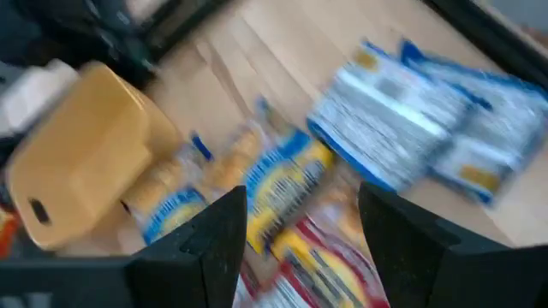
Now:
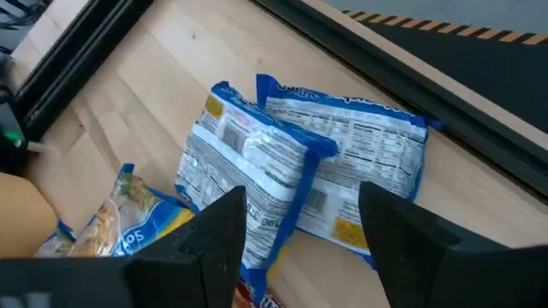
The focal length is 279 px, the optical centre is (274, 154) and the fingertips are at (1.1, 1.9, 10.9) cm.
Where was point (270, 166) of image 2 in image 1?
[433, 112]
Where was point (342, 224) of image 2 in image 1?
[466, 168]
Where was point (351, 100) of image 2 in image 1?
[491, 75]
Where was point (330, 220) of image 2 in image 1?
[458, 163]
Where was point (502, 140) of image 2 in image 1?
out of view
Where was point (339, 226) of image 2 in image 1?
[464, 169]
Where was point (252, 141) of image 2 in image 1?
[413, 91]
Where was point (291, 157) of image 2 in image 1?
[456, 107]
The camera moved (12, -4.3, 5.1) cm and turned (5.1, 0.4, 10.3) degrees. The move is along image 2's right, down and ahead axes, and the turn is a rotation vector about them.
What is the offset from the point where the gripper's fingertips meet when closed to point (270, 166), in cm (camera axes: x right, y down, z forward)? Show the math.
Same point in image 1: (433, 112)
Lens distortion: small
Corrected for the turn = (433, 112) rotated by (-5.1, -0.4, -10.3) degrees = (421, 110)
Shift in x = 421 - 270 = 151 px
Pixels from centre = 421 - 274 = 147 px
Depth = (focal length · move right - pixels from centre · move ahead) / shift = (279 · 12 - 147 · 5.1) / 151 = (3348 - 749.7) / 151 = 2598.3 / 151 = 17.2 cm
Right of the camera = (x - centre x) · depth / focal length = (270 - 274) · 17.2 / 279 = -0.2 cm
Down from the camera = (y - centre y) · depth / focal length = (166 - 154) · 17.2 / 279 = 0.7 cm
From the fingertips = (right, down, depth) - fingertips = (-0.2, 0.7, 17.2) - (1.1, 1.9, 10.9) = (-1.3, -1.2, 6.3) cm
Would the fingertips close on that exact spot? no
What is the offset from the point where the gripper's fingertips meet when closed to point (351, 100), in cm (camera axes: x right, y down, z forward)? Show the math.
Same point in image 1: (491, 75)
Lens distortion: small
Corrected for the turn = (491, 75) rotated by (-5.1, -0.4, -10.3) degrees = (467, 66)
Shift in x = 467 - 351 = 116 px
Pixels from centre = 467 - 274 = 193 px
Depth = (focal length · move right - pixels from centre · move ahead) / shift = (279 · 12 - 193 · 5.1) / 116 = (3348 - 984.3) / 116 = 2363.7 / 116 = 20.4 cm
Right of the camera = (x - centre x) · depth / focal length = (351 - 274) · 20.4 / 279 = 5.6 cm
Down from the camera = (y - centre y) · depth / focal length = (100 - 154) · 20.4 / 279 = -3.9 cm
From the fingertips = (right, down, depth) - fingertips = (5.6, -3.9, 20.4) - (1.1, 1.9, 10.9) = (4.5, -5.8, 9.5) cm
Would the fingertips close on that exact spot? no
